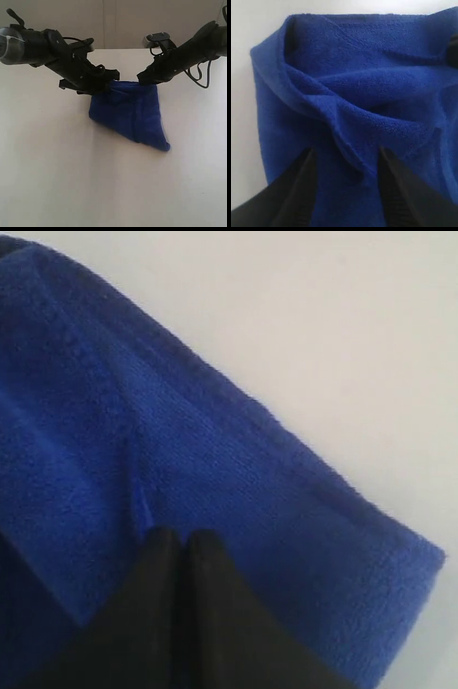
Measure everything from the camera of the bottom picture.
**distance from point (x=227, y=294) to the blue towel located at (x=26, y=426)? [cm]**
7.6

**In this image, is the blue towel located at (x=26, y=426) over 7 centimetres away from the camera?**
yes

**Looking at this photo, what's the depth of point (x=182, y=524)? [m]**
0.143

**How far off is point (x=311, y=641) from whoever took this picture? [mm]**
135

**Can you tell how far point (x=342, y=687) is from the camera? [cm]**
6.7

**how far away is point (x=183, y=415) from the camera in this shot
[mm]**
147

